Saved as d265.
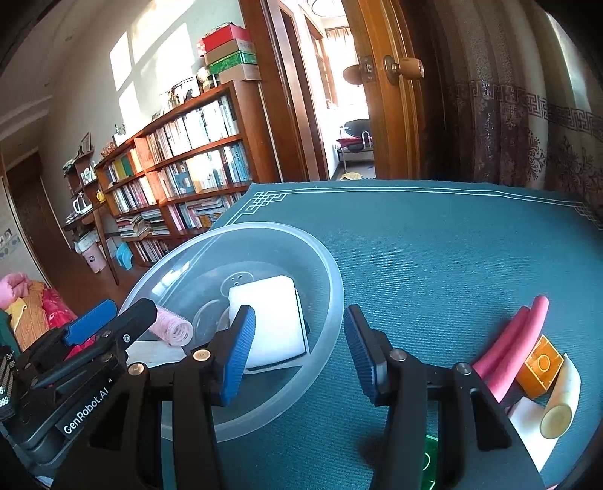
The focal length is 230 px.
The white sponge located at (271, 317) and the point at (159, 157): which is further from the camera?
Probably the point at (159, 157).
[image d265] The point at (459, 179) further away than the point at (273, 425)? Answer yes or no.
Yes.
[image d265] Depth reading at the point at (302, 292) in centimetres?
Maybe 20.2 centimetres.
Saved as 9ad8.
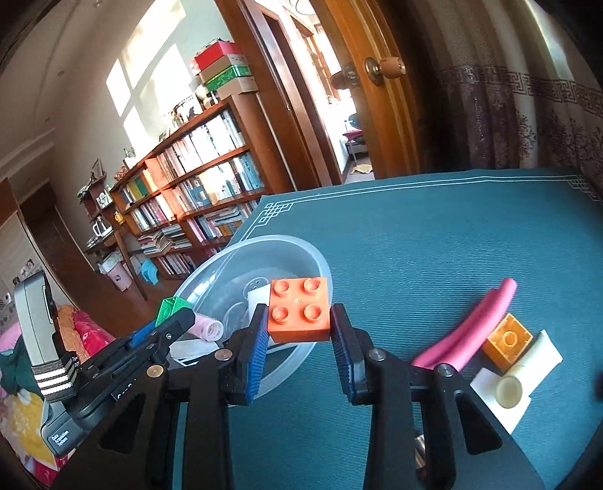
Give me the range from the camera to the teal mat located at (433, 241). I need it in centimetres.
I'd estimate 23.9 centimetres.
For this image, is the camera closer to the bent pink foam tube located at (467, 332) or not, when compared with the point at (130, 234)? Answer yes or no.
Yes.
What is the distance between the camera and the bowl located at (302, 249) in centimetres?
Around 26.2 centimetres.
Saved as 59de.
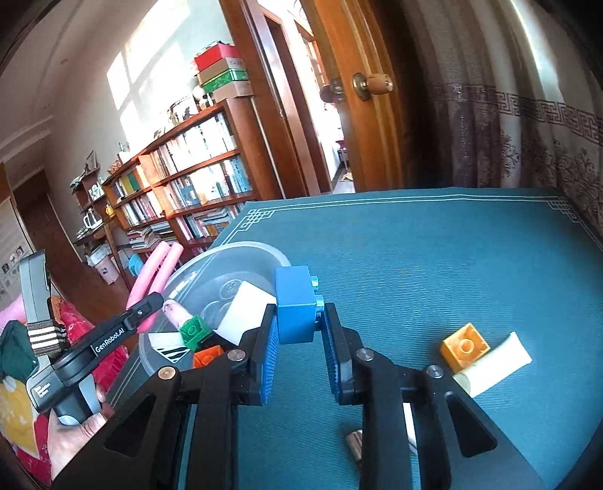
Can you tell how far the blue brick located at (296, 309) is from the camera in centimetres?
Close to 10.7 centimetres.
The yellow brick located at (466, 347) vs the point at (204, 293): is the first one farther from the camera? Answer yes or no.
No.
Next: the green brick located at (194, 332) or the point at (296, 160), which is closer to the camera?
Going with the green brick located at (194, 332).
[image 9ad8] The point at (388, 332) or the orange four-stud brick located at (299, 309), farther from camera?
It would be the point at (388, 332).
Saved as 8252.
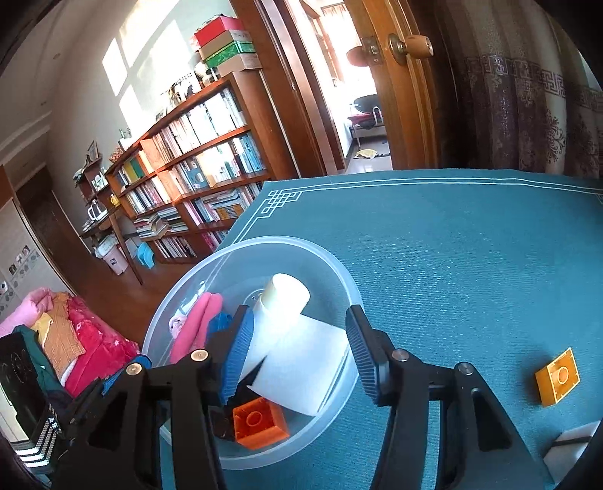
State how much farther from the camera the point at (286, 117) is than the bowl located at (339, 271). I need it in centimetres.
84.0 centimetres, approximately.
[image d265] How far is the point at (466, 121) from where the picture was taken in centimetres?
It's 43.9 centimetres away.
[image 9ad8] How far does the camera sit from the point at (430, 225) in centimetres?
26.3 centimetres.
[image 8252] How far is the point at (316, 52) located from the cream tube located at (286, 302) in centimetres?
271.3 centimetres
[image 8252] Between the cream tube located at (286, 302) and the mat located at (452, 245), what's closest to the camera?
Looks like the cream tube.
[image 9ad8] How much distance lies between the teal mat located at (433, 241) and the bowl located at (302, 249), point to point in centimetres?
Straight line: 15.8 centimetres.
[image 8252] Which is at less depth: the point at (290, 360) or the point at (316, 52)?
The point at (290, 360) is the nearer one.
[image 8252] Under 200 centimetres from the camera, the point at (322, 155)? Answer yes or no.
Yes.
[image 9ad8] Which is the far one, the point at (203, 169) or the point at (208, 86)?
Farther: the point at (203, 169)
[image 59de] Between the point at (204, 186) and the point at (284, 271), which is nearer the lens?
The point at (284, 271).
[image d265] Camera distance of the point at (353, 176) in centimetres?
271.1 centimetres or so.
